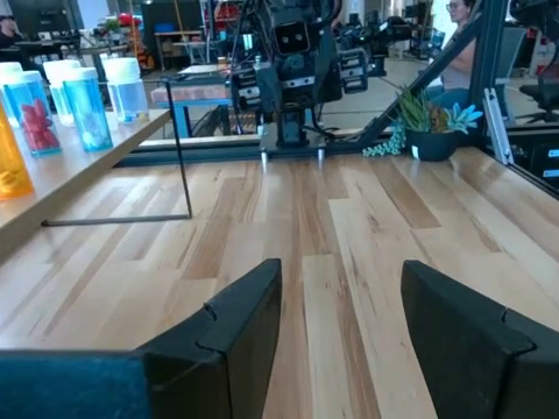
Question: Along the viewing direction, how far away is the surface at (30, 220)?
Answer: About 22.6 centimetres

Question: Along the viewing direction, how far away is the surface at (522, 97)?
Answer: About 339.7 centimetres

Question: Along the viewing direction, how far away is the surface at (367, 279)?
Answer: About 37.4 centimetres

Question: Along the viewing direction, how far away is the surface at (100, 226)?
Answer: About 53.0 centimetres

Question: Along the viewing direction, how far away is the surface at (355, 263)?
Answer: About 40.1 centimetres

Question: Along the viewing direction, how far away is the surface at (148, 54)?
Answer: About 453.6 centimetres

